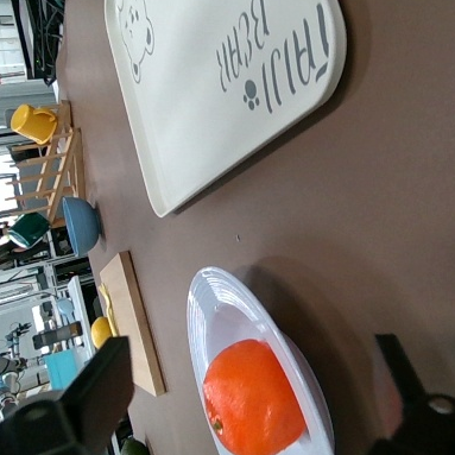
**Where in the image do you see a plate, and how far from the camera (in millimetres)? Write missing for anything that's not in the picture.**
(214,308), 360 mm

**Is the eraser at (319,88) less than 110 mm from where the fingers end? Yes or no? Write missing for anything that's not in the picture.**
missing

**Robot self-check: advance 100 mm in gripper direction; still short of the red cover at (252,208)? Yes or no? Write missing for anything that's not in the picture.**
missing

